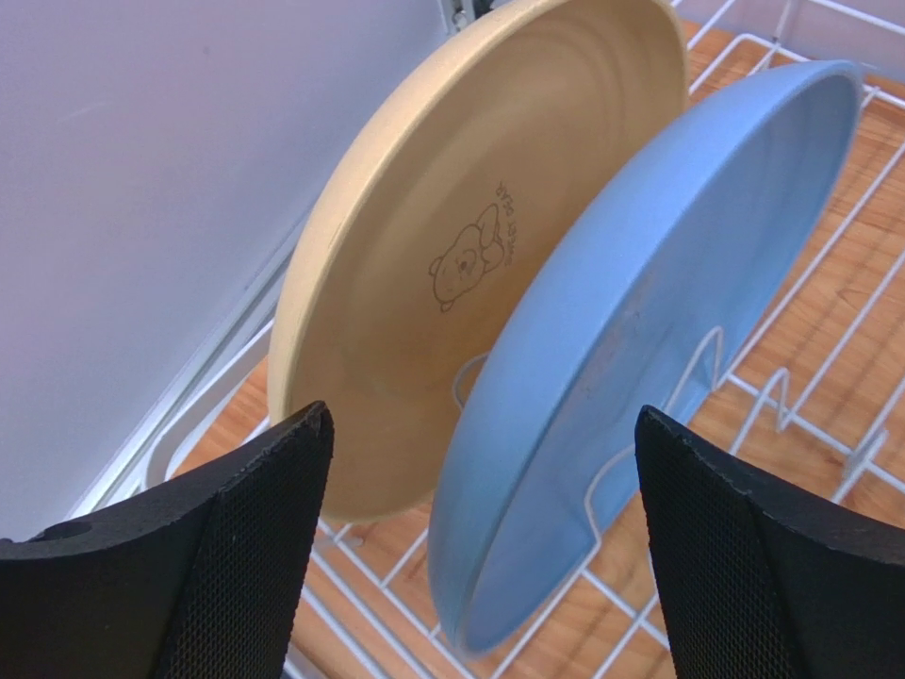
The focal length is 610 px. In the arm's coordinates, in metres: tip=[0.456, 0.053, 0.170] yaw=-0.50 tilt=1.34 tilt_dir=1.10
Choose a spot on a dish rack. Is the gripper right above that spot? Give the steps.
Dish rack: at (896, 394)
Going straight down, the gripper lands at: (481, 423)
Error right in the image: about 0.175 m
Error up in the image: about 0.058 m
Image right, in the arm's axes = (cos(yaw), sin(yaw)) = (cos(-0.50), sin(-0.50)) = (0.878, -0.479)
Image up, in the arm's axes = (-sin(yaw), cos(yaw)) = (0.479, 0.878)
Move = error right * image right + error up * image up = 0.175 * (0.878, -0.479) + 0.058 * (0.479, 0.878) = (0.181, -0.033) m
Target = tip + move = (0.456, 0.053) + (0.181, -0.033) = (0.637, 0.020) m
Distance to move = sqrt(0.181^2 + (-0.033)^2) = 0.184 m
Lined up (within 0.02 m)? 0.184 >= 0.02, so no
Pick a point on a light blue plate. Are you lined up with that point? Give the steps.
Light blue plate: at (562, 361)
Going straight down, the gripper lands at: (481, 423)
Error right in the image: about 0.020 m
Error up in the image: about -0.001 m
Image right, in the arm's axes = (cos(yaw), sin(yaw)) = (cos(-0.50), sin(-0.50)) = (0.878, -0.479)
Image up, in the arm's axes = (-sin(yaw), cos(yaw)) = (0.479, 0.878)
Move = error right * image right + error up * image up = 0.020 * (0.878, -0.479) + (-0.001) * (0.479, 0.878) = (0.017, -0.010) m
Target = tip + move = (0.456, 0.053) + (0.017, -0.010) = (0.473, 0.043) m
Distance to move = sqrt(0.017^2 + (-0.010)^2) = 0.01972 m
Lined up (within 0.02 m)? 0.01972 < 0.02, so yes
